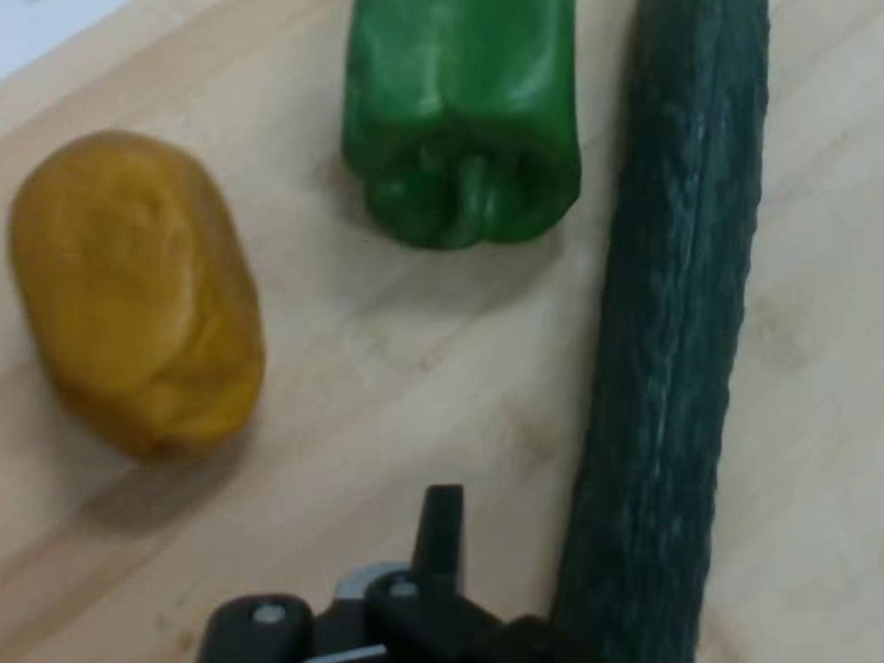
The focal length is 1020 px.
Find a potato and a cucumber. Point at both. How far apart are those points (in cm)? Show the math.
Potato: pixel (137, 291), depth ≈ 24.6 cm
Cucumber: pixel (636, 549), depth ≈ 23.7 cm
Offset in the image plane ≈ 13.3 cm
Depth offset = 24.6 − 23.7 = 0.9 cm
Straight-line distance = √(offset in the image plane² + depth offset²) = √(13.3² + 0.9²) = 13.3 cm
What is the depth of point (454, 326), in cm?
29.9
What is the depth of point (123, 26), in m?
0.34
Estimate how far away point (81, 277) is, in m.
0.25
